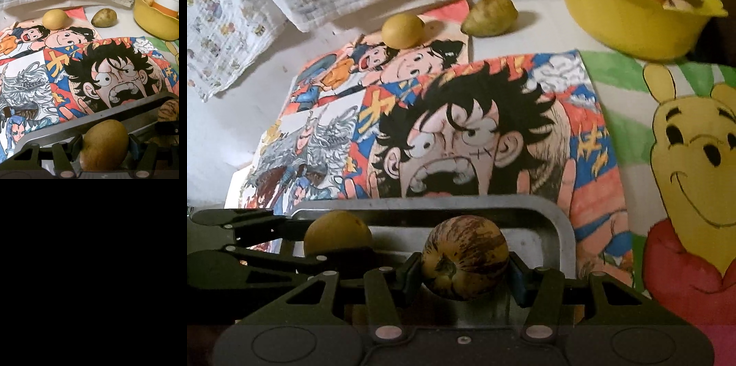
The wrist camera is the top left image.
<question>How far is the round yellow fruit at column 55, row 19 from me, looking through this camera in cm? A rough figure will do. Format: JSON</question>
<answer>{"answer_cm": 26}</answer>
<question>How far is the brownish oval fruit at column 104, row 17 from me, looking through this camera in cm? A rough figure will do. Format: JSON</question>
<answer>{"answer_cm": 28}</answer>
<question>How far is the yellow bowl at column 159, row 25 from me, looking through this camera in cm? A rough figure will do. Format: JSON</question>
<answer>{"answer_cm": 27}</answer>
